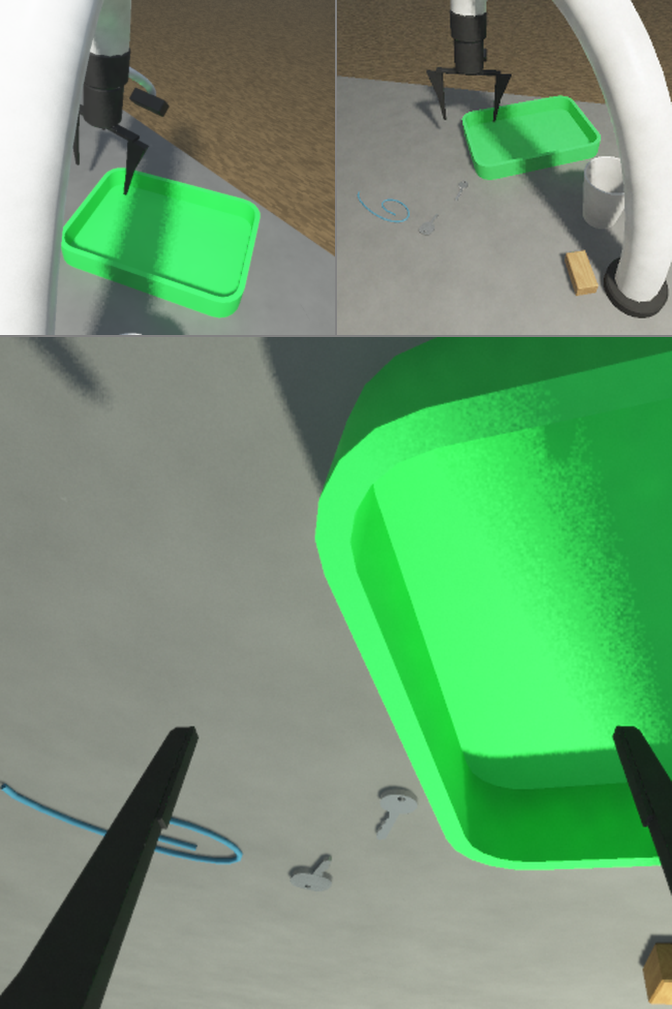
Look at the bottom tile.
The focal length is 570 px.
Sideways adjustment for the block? Right by 17.6 cm.
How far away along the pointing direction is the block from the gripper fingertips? 4.7 cm.
